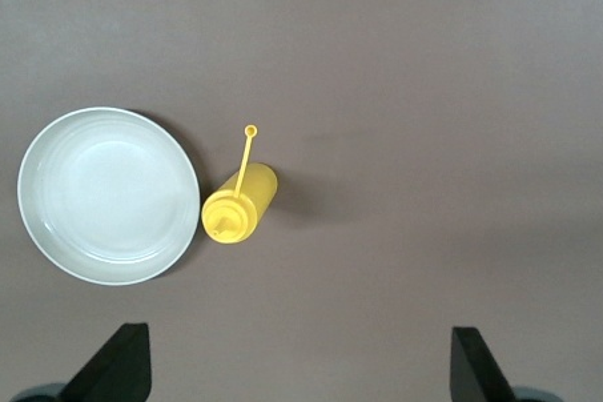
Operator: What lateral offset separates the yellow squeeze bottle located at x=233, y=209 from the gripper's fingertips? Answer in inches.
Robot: 3 inches left
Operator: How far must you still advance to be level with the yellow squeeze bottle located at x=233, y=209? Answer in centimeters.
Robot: Approx. 26 centimeters
